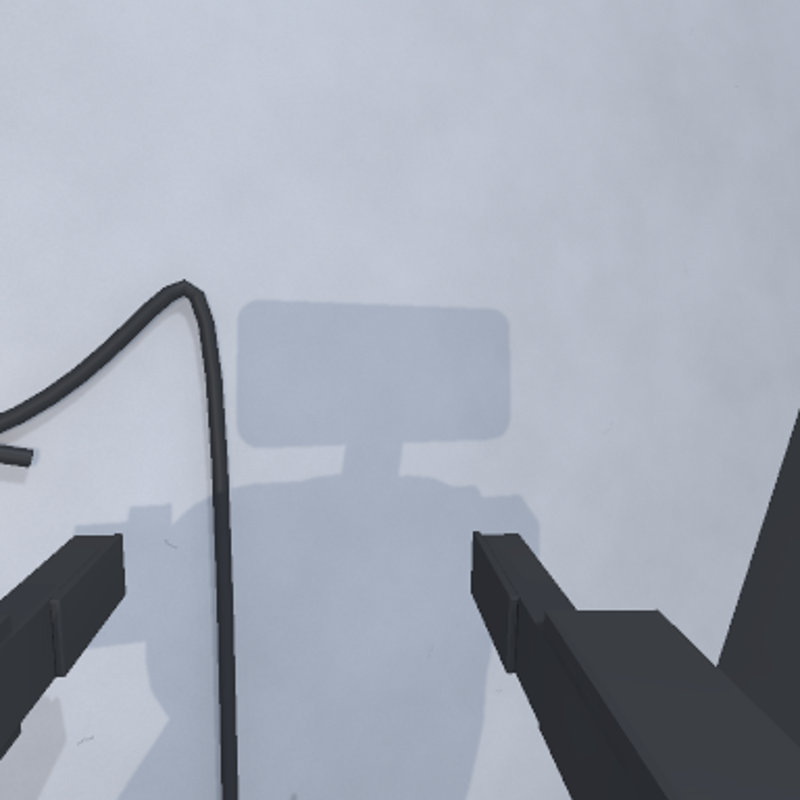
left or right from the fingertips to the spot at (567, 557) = right
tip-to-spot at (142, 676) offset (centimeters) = left 4.8, down 4.7 and forward 2.9
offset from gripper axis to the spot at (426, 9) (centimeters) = right 4.0 and up 16.2
